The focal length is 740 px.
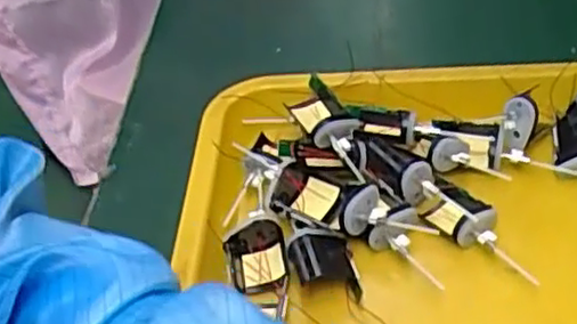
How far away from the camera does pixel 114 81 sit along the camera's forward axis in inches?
45.22

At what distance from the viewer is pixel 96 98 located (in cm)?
118.3

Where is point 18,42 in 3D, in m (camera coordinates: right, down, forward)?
(-0.426, -0.188, 1.318)

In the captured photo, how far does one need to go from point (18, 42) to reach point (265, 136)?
0.891m

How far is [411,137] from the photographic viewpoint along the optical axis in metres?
0.503

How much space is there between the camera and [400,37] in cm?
89.6

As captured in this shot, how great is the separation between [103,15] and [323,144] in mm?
771

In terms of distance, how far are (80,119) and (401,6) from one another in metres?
0.636

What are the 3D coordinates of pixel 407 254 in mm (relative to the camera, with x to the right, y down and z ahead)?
(72, 56, 443)

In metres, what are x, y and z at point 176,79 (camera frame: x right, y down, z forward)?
(-0.085, -0.064, 0.620)

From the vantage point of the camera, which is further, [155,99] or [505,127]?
[155,99]

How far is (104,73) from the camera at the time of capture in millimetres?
1165

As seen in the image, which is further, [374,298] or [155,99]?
[155,99]

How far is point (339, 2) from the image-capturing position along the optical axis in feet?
2.385

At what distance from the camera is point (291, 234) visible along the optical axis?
1.516ft

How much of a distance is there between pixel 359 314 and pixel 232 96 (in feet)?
0.640

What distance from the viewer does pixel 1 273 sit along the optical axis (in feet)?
0.979

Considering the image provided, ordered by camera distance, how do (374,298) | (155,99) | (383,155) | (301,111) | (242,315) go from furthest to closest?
(155,99) > (301,111) > (383,155) > (374,298) > (242,315)

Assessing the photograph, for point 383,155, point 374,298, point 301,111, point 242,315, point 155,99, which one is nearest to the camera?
point 242,315

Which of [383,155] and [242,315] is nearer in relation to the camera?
[242,315]

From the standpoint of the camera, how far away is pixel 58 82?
4.260 ft

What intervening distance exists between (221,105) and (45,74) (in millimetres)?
853
